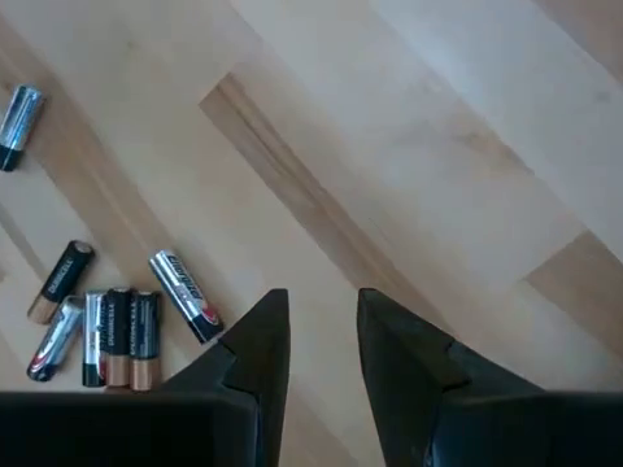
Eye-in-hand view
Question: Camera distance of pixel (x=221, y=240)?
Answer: 20.5 centimetres.

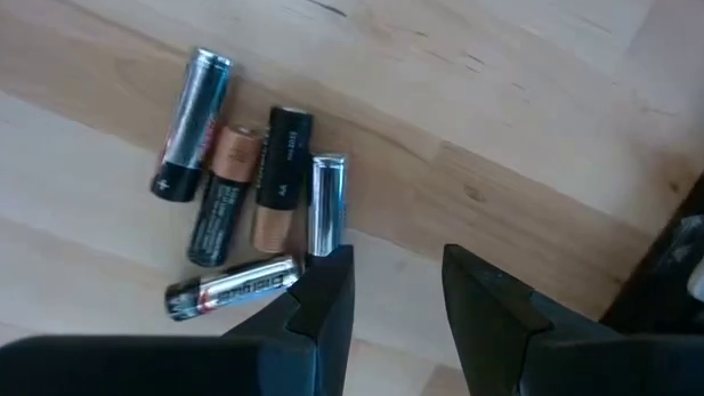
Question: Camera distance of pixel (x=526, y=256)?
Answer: 14.6 centimetres.

